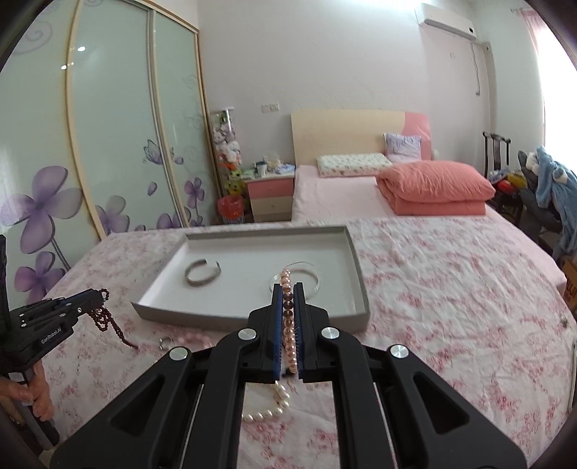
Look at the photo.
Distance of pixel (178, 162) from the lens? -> 159.1 cm.
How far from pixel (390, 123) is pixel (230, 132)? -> 159.4 cm.
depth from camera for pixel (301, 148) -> 209.1 cm.
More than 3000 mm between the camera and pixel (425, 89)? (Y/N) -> N.
